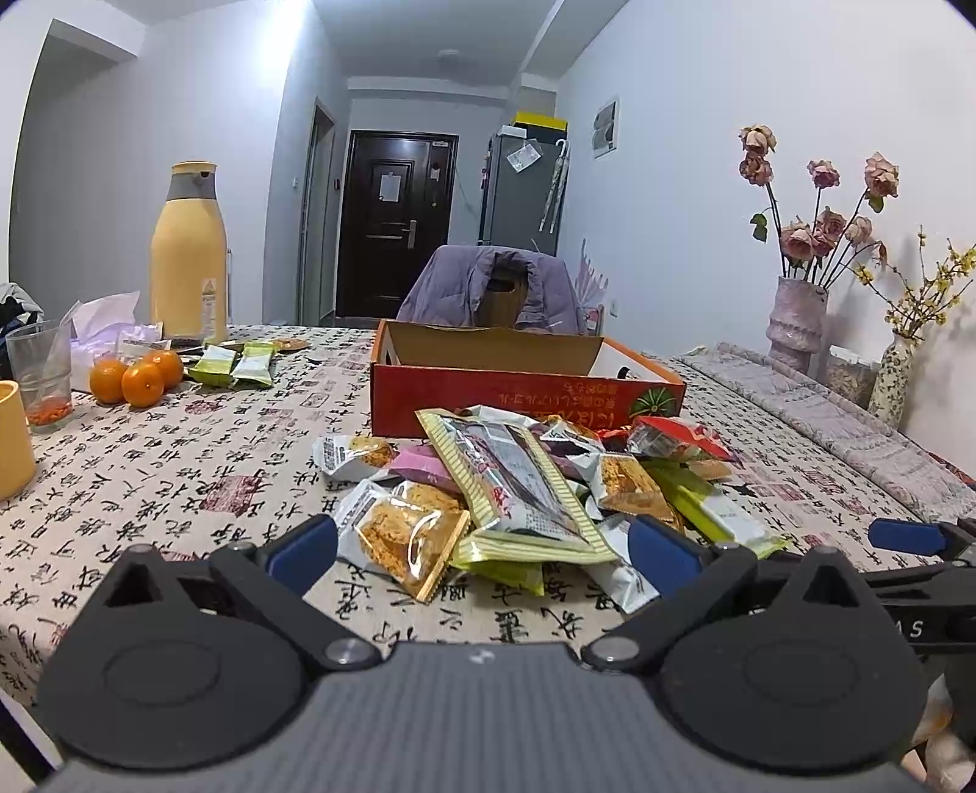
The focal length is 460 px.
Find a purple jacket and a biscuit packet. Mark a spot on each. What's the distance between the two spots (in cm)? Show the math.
Purple jacket: at (449, 290), depth ~ 140.0 cm
Biscuit packet: at (351, 458), depth ~ 34.8 cm
Difference across the image ~ 40.4 cm
Depth difference = 140.0 - 34.8 = 105.2 cm
Straight-line distance = sqrt(difference across the image**2 + depth difference**2) = sqrt(40.4**2 + 105.2**2) = 112.7 cm
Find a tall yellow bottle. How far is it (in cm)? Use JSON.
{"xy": [188, 252], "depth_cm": 56.8}
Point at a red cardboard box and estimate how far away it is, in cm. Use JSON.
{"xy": [598, 383], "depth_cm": 43.9}
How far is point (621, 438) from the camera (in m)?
0.40
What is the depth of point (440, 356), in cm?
63.6
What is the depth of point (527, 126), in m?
3.01
